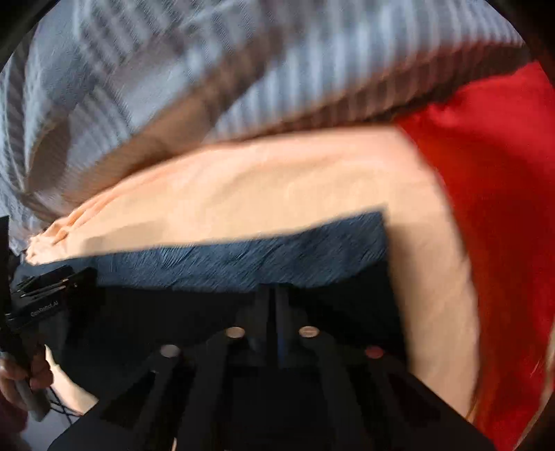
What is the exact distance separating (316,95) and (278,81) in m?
0.029

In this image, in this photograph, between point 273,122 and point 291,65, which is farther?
point 273,122

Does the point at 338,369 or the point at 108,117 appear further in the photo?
the point at 108,117

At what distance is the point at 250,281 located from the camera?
0.133 m

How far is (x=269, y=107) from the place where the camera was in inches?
5.47

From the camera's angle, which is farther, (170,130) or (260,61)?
(170,130)

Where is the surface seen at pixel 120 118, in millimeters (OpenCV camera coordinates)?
(-128, -98, 123)

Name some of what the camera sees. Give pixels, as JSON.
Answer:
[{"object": "dark blue pants", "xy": [243, 257]}, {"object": "peach sheet", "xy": [278, 187]}]

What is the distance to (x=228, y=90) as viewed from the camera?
4.81 inches

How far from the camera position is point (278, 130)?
0.158m

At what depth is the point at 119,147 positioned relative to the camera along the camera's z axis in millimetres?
164

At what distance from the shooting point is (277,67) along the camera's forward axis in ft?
0.351

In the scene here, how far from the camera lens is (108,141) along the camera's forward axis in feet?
0.479

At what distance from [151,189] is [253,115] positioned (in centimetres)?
11.7

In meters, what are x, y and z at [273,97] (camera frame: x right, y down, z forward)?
(-0.001, -0.100, 0.130)

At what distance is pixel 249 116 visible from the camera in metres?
0.145

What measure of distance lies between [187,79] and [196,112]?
0.032m

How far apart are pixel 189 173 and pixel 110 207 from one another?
11.9 cm
